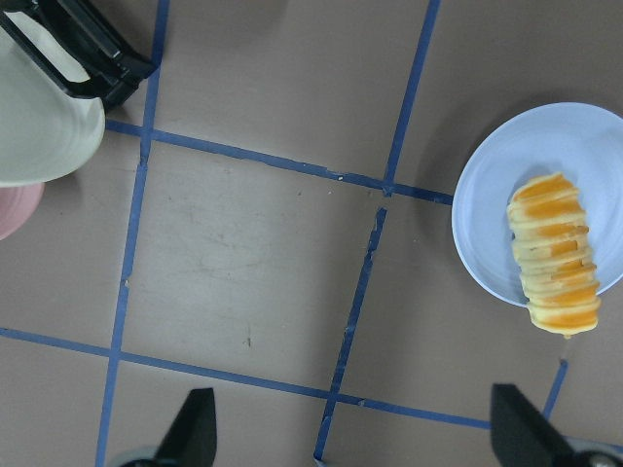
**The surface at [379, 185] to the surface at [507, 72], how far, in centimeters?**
around 15.8 centimeters

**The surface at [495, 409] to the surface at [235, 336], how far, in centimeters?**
around 36.8 centimeters

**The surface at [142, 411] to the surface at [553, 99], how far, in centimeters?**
around 53.0 centimeters

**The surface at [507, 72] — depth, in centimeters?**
around 42.3 centimeters

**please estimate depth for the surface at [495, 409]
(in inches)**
around 5.6 inches

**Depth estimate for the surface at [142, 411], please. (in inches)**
around 19.5 inches

